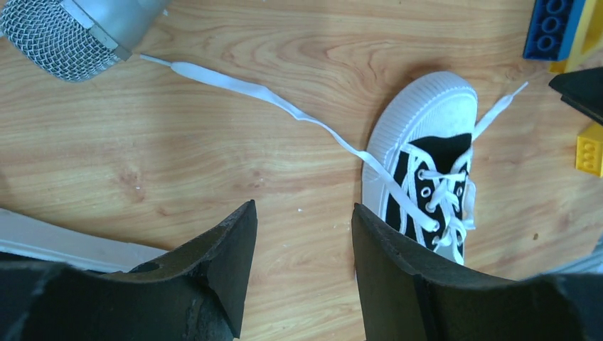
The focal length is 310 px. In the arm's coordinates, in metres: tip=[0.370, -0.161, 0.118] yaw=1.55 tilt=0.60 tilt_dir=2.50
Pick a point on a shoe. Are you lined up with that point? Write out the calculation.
Shoe: at (426, 133)
Spot straight below the gripper: (252, 143)
Offset right in the image ≈ 0.135 m
Offset up in the image ≈ 0.006 m
Image right, in the arm's axes = (cos(yaw), sin(yaw)) = (cos(1.55), sin(1.55)) = (0.021, 1.000)
Image up, in the arm's axes = (-sin(yaw), cos(yaw)) = (-1.000, 0.021)
Move = offset right * image right + offset up * image up = 0.135 * (0.021, 1.000) + 0.006 * (-1.000, 0.021) = (-0.003, 0.135) m
Goal = tip + move = (0.370, -0.161) + (-0.003, 0.135) = (0.367, -0.026) m
Length of the move = sqrt((-0.003)^2 + 0.135^2) = 0.135 m
Lined up (within 0.02 m)? 0.135 >= 0.02, so no
